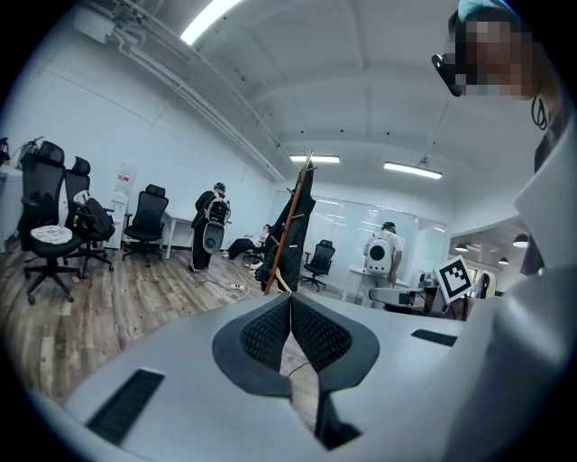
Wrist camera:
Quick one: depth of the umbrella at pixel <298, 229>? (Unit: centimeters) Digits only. 101.5
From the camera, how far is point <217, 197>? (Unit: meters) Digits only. 1.945
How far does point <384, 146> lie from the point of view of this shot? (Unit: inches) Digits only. 104.7
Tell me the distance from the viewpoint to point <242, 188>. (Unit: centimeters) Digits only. 375.2
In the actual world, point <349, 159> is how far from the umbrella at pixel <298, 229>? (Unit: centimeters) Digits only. 379.1
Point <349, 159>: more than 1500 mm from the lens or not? yes
